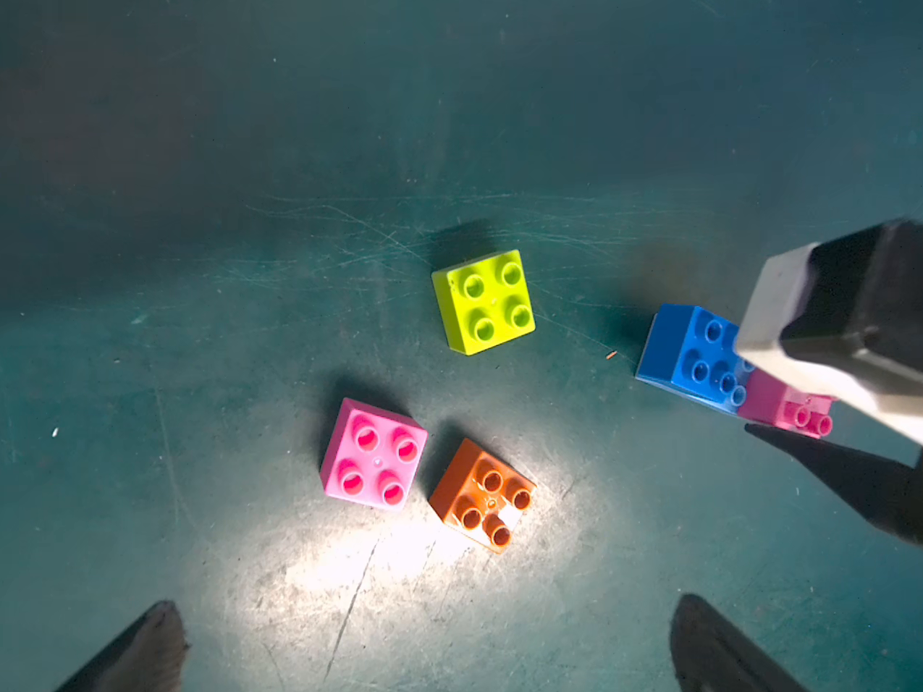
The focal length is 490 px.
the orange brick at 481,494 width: 1.4 in.
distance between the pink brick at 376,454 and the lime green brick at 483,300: 2.7 in.
